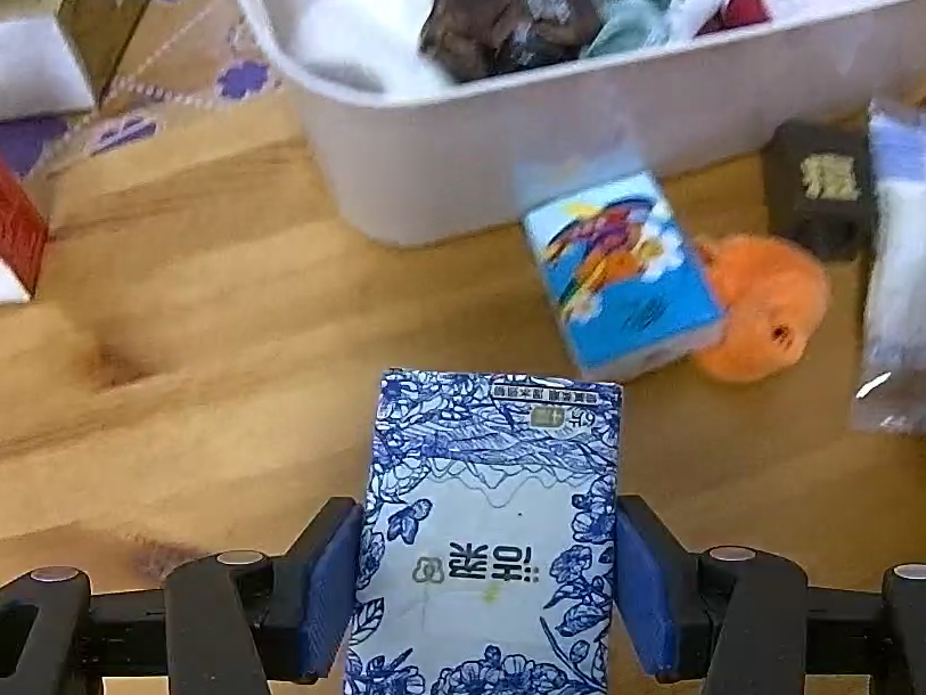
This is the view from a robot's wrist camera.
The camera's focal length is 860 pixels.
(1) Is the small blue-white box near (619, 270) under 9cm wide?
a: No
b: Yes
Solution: b
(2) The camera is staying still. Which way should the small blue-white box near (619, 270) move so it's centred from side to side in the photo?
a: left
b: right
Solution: a
